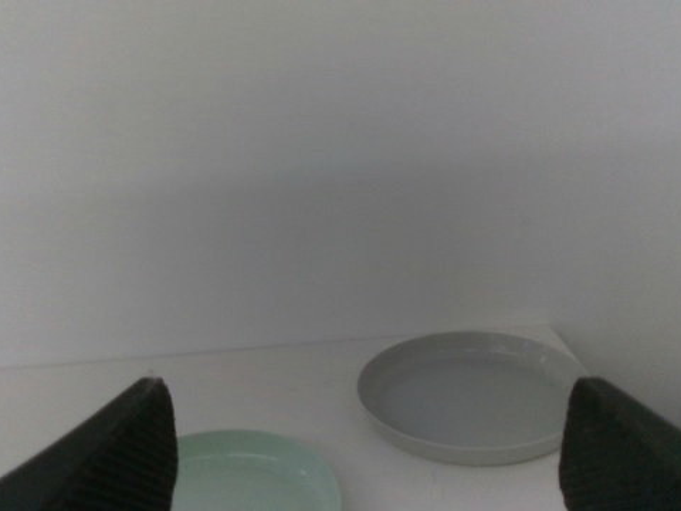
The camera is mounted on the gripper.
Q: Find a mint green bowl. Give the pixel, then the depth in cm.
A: <253, 470>, 46.4 cm
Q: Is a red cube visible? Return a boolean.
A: false
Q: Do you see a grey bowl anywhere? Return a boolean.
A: true
